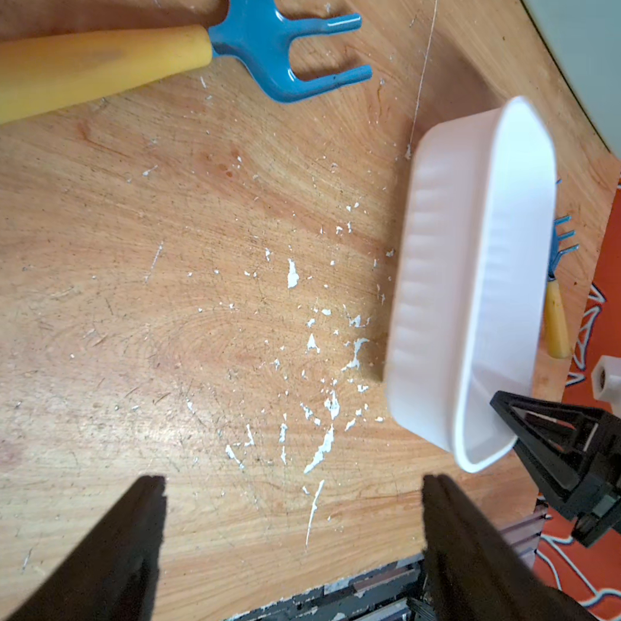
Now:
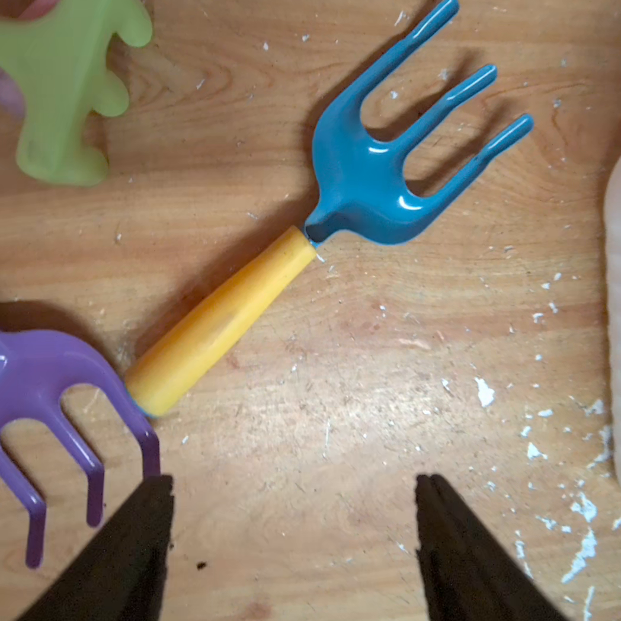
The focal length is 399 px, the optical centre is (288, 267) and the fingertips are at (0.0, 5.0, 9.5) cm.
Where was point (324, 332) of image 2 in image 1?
[185, 154]
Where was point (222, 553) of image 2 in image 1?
out of view
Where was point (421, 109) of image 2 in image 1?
[309, 16]
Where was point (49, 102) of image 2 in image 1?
out of view
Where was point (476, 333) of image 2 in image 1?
[299, 221]
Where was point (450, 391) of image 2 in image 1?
[269, 262]
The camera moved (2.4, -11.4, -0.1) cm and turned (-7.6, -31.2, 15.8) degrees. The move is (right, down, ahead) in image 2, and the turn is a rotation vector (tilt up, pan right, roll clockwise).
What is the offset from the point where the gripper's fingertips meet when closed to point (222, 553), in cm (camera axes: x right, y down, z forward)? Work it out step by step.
Same point in image 1: out of view, so can't triangulate
Depth ≈ 21.6 cm
Right of the camera ≈ -3.6 cm
Down from the camera ≈ 14.5 cm
Offset = (right, down, depth) - fingertips = (-3.6, 14.5, 21.6) - (0.0, 5.0, 9.5) = (-3.6, 9.5, 12.1) cm
Between the fingers? no
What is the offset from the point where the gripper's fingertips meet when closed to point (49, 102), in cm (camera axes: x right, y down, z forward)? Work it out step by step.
Same point in image 1: out of view, so can't triangulate
Depth ≈ 13.8 cm
Right of the camera ≈ -8.3 cm
Down from the camera ≈ -5.3 cm
Offset = (right, down, depth) - fingertips = (-8.3, -5.3, 13.8) - (0.0, 5.0, 9.5) = (-8.3, -10.3, 4.3) cm
Between the fingers? no
